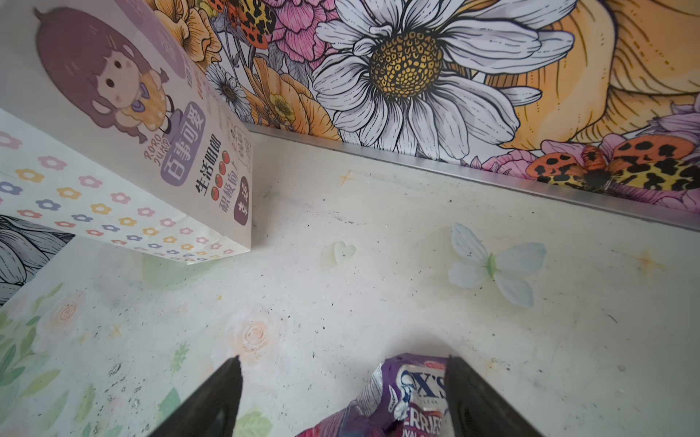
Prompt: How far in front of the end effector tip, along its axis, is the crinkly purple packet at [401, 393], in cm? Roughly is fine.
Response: 7 cm.

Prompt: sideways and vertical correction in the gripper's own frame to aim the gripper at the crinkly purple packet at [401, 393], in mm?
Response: 52 mm to the right, 123 mm down.

